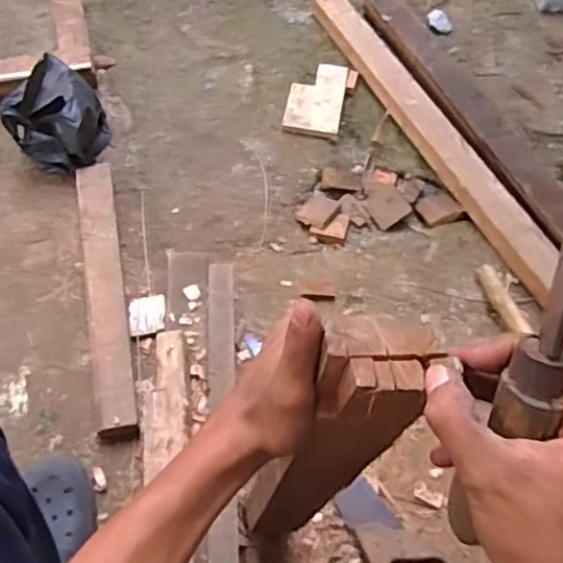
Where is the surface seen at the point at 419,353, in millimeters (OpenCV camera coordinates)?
(69, 36, 350)

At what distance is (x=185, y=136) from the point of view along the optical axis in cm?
113.7

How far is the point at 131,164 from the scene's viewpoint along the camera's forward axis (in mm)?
1084

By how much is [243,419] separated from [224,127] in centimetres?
84.9

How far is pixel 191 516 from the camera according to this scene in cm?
37.9

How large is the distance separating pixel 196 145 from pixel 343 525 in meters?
0.667

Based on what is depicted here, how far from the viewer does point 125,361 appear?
0.877m

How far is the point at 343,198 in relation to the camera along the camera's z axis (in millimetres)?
1115

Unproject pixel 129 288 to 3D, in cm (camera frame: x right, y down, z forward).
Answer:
(-24.6, 0.8, 97.5)

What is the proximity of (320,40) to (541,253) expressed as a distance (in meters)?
0.595

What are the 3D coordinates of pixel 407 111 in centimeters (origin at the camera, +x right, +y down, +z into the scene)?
(21.8, -31.3, 115.3)

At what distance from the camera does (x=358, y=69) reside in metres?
1.213

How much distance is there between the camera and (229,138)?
1143 mm

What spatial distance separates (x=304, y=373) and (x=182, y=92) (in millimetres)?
951

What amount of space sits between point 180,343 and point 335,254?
0.322m

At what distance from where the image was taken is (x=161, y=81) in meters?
1.190

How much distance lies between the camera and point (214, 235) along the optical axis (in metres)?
1.070
